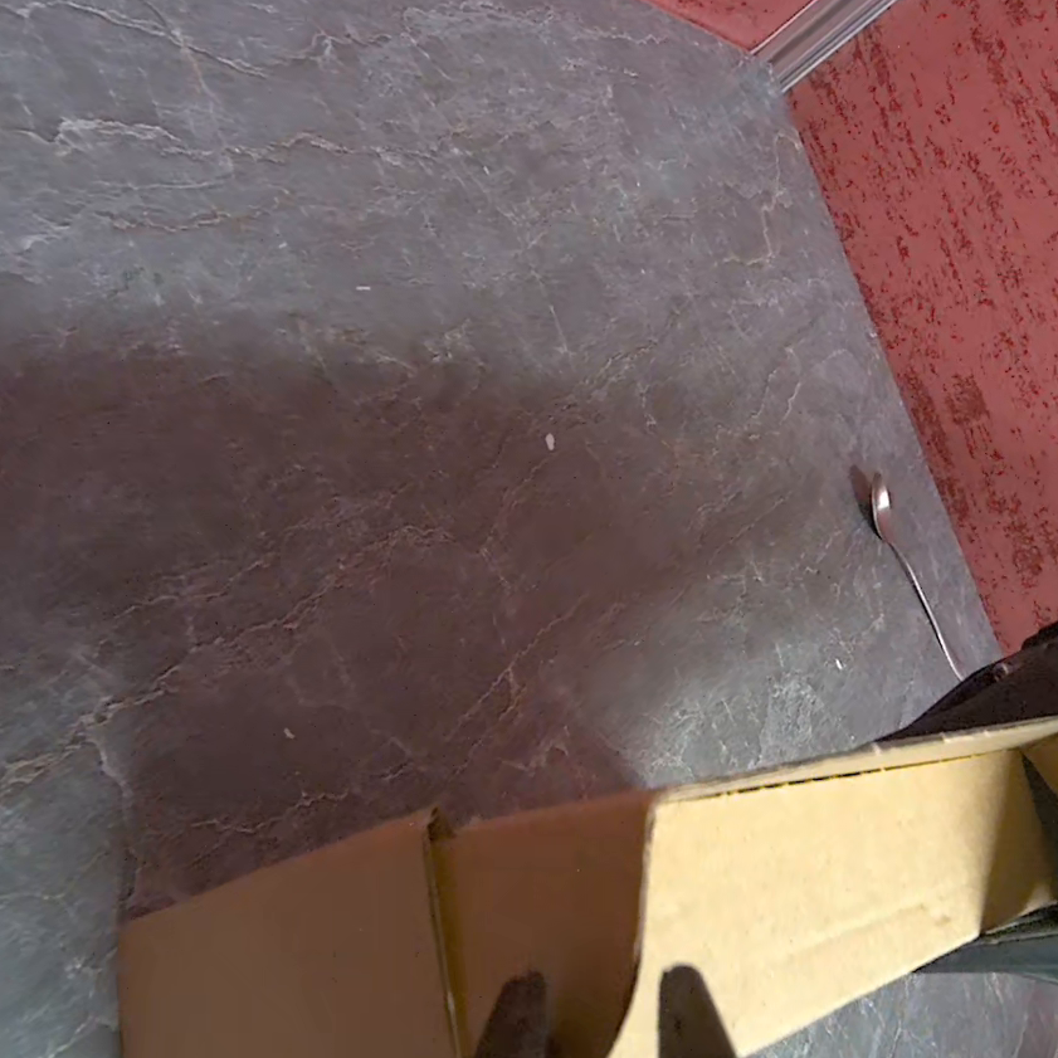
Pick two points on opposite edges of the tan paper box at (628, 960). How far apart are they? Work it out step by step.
Real size ≈ 22.8 cm
Endpoints: (122, 1038), (1054, 896)
Size in the image = √((1054 − 122)² + (1038 − 896)²) = 943 px
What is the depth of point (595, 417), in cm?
40.6
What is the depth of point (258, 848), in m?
0.234
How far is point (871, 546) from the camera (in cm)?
58.5
